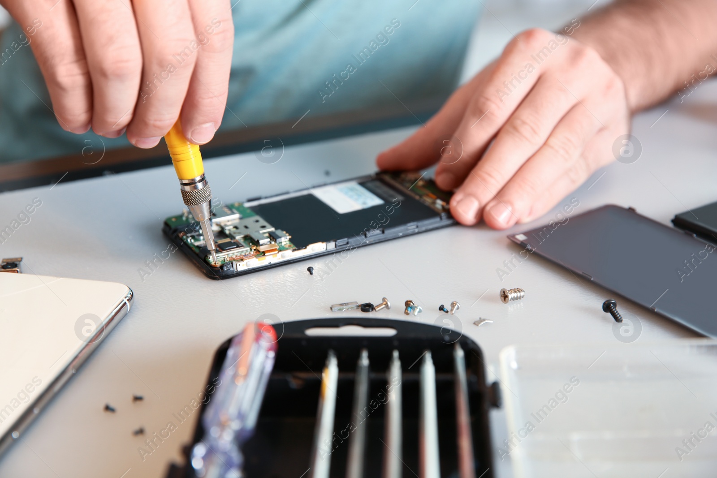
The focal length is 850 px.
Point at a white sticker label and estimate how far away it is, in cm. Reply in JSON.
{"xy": [346, 197], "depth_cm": 41.2}
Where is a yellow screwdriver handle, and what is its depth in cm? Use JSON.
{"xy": [183, 153], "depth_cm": 34.1}
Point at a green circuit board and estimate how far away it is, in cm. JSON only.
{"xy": [232, 236], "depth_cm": 37.4}
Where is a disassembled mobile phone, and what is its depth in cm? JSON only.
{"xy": [313, 221], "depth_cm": 39.0}
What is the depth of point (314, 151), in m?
0.482
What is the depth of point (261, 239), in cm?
37.0
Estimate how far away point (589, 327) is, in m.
0.329
